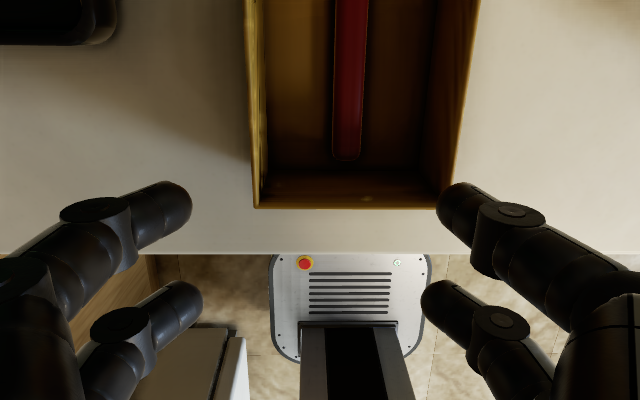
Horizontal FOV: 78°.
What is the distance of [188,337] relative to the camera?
139.8 cm

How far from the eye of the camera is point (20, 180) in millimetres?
303

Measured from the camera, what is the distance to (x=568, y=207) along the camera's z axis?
0.323m

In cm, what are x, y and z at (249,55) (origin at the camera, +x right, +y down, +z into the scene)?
(-3.7, -7.5, 20.7)

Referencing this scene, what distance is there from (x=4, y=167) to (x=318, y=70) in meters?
0.246

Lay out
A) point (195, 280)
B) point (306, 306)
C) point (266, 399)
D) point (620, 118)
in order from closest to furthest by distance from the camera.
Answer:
point (620, 118) → point (306, 306) → point (195, 280) → point (266, 399)

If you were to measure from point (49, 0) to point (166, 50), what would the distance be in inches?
2.70

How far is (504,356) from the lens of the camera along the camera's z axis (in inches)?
4.26

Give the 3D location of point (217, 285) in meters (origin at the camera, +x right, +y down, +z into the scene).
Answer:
(-0.362, 0.302, 1.405)

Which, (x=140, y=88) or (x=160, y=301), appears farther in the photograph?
(x=140, y=88)

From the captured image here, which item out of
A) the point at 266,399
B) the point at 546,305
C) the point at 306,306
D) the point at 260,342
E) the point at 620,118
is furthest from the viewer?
the point at 266,399

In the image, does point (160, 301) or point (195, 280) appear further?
point (195, 280)

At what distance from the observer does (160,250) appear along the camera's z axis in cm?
33.0

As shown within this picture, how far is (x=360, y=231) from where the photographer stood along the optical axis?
32.7 centimetres

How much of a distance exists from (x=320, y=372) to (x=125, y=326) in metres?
0.973

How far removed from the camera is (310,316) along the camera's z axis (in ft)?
3.797

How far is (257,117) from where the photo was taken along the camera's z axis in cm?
23.6

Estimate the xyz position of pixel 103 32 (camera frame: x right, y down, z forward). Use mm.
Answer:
(-135, -104, 247)

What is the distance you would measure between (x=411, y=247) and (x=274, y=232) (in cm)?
11.5

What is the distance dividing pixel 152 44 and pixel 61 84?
72 mm

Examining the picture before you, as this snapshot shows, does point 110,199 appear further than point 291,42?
No

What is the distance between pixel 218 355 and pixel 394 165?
48.07 inches

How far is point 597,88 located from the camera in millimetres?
287
